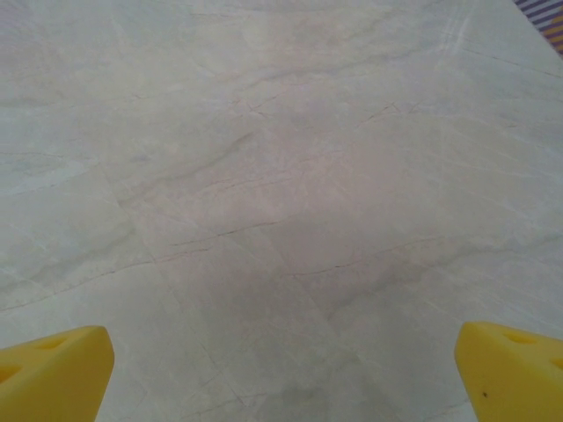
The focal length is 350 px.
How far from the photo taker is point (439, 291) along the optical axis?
174mm

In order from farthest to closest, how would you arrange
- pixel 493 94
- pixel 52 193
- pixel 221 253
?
pixel 493 94 > pixel 52 193 > pixel 221 253

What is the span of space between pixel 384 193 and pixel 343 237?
0.128 ft

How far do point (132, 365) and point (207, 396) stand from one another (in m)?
0.039

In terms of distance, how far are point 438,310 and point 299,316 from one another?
6.8 centimetres

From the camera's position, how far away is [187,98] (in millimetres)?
253

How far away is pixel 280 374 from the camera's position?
0.516 ft

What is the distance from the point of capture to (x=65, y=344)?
0.260 ft

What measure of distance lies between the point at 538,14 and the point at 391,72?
5.98 inches

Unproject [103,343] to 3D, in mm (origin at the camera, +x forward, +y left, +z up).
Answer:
(91, 46, -35)

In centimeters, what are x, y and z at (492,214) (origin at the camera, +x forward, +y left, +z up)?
(19.5, -12.2, -0.1)

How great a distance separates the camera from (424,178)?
209 millimetres

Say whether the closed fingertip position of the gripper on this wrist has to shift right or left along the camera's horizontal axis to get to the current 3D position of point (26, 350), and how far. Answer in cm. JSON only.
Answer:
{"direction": "left", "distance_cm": 5.8}

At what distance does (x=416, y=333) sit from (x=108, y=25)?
34.1 centimetres

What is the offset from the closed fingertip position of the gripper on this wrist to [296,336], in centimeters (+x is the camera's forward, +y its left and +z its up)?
(7.3, -0.7, -2.5)

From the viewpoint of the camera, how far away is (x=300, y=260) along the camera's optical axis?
0.607 ft

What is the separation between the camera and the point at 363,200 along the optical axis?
203 mm

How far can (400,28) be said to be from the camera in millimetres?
286

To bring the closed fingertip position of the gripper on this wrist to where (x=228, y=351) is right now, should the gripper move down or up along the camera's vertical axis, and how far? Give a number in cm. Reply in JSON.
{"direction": "down", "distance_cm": 3.1}

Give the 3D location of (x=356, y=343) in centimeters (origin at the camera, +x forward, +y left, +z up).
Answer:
(16.3, -3.7, -6.2)

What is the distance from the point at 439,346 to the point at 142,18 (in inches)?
13.49

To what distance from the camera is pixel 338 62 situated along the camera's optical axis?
0.872 ft

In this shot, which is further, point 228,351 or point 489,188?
point 489,188

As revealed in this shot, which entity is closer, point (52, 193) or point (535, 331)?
point (535, 331)

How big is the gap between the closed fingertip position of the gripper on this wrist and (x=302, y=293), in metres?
0.084

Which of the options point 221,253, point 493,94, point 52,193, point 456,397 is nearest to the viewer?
point 456,397
